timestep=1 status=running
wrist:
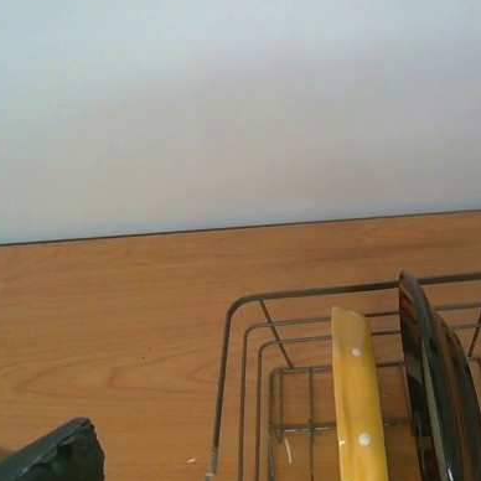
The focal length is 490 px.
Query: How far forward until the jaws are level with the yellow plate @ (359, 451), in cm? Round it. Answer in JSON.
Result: {"value_cm": 12}
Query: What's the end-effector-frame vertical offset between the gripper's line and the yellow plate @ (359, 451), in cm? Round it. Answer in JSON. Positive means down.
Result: {"down_cm": 13}
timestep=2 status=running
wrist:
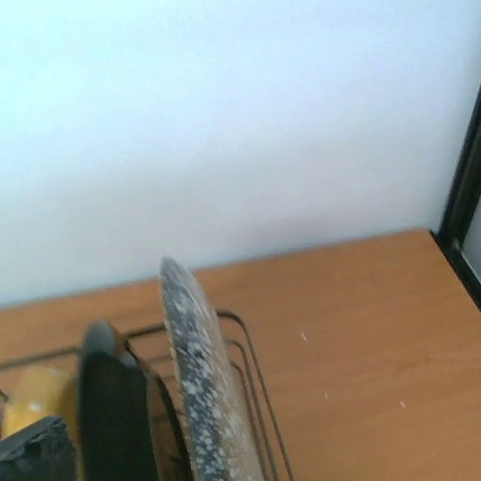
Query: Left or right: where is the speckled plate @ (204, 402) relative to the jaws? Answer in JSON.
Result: {"value": "left"}
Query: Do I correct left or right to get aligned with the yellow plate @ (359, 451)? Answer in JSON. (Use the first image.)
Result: {"value": "right"}
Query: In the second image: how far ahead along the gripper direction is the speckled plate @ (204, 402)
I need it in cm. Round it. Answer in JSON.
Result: {"value_cm": 9}
